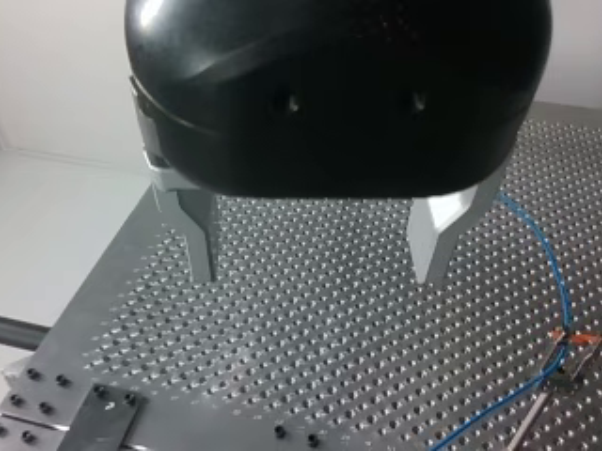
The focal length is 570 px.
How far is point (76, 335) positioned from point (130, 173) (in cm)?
139.2

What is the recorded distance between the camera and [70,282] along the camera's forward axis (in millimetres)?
1511

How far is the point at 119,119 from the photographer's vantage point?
1.758 metres

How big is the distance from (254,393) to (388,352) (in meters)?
0.140

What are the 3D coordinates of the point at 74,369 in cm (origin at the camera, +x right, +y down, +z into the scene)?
(-21.8, 13.9, 53.9)

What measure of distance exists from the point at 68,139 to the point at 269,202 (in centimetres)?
136.0

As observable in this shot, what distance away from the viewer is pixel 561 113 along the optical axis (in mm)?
930

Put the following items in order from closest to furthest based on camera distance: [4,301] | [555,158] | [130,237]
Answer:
1. [130,237]
2. [555,158]
3. [4,301]

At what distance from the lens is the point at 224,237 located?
68.6cm

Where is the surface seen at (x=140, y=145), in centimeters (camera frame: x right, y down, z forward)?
(-51.2, -25.5, 180.8)

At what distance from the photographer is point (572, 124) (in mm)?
905

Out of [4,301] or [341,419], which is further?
[4,301]

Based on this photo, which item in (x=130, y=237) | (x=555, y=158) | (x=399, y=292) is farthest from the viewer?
(x=555, y=158)

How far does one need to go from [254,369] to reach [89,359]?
163mm

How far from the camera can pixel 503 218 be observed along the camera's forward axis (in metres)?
0.731

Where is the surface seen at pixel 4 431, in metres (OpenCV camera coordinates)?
(-0.261, 0.182, 0.489)

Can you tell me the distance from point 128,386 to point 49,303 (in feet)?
3.463

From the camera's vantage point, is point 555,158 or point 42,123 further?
point 42,123

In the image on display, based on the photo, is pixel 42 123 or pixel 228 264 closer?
pixel 228 264

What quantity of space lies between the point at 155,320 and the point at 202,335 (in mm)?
55

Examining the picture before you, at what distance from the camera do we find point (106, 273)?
25.00 inches

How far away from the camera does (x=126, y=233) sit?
2.244 ft

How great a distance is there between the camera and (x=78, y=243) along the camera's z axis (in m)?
1.624
